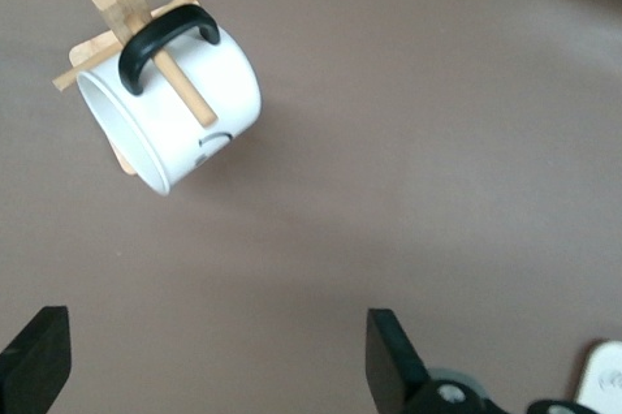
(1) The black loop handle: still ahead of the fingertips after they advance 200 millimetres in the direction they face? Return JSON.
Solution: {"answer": false}
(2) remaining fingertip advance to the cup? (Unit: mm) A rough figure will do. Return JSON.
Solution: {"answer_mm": 129}
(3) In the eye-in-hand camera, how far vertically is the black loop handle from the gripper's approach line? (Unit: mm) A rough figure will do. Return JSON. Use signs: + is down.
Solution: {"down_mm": -115}
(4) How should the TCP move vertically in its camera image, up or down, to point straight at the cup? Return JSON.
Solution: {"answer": "up"}
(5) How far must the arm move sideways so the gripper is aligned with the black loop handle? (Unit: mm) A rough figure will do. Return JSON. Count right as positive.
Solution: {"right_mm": -34}
